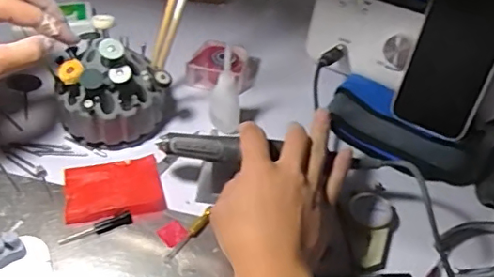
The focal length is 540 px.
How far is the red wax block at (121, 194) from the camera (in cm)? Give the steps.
Endpoints: (64, 200), (161, 183)
Actual span ≈ 9.0 cm
Apparent span = √((161 - 64)² + (200 - 183)²) = 98 px
Depth = focal length · actual span / apparent span = 540 · 9.0 / 98 = 49.6 cm
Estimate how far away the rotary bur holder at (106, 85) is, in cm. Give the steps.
Endpoints: (54, 92), (171, 92)
Actual span ≈ 11.2 cm
Apparent span = 171 - 54 = 117 px
Depth = focal length · actual span / apparent span = 540 · 11.2 / 117 = 51.7 cm
